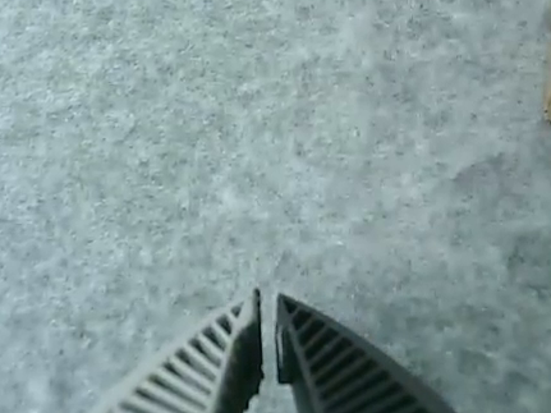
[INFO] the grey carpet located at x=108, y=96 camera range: 224 mm
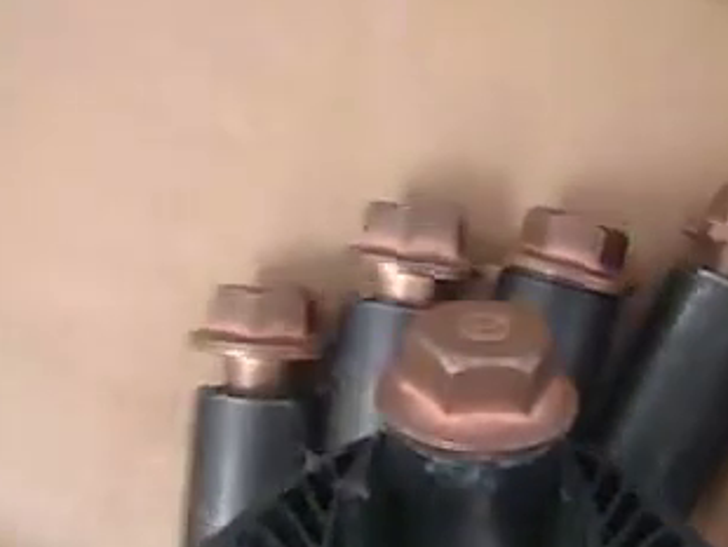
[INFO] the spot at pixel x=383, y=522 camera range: 122 mm
